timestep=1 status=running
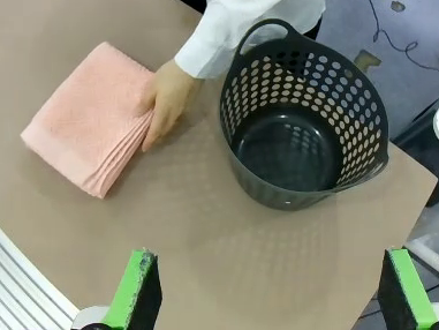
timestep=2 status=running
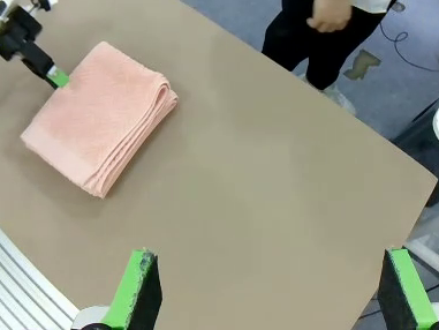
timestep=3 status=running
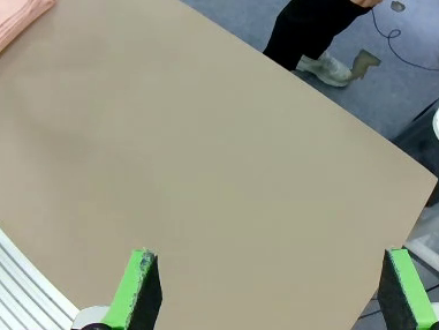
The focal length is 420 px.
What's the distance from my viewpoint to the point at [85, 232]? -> 71.0 cm
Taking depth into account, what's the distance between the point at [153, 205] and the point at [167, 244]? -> 7.4 cm
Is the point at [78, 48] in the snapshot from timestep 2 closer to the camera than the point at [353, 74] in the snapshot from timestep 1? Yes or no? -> No
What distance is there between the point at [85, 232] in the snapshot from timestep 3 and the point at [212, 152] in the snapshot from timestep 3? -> 27.4 cm
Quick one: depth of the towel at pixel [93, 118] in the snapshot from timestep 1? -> 71.7 cm
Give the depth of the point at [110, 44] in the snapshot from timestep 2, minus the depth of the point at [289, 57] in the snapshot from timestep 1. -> 20.7 cm
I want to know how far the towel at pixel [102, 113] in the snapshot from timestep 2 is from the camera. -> 72.2 cm
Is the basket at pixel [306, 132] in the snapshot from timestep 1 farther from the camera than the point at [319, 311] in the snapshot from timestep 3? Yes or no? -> Yes
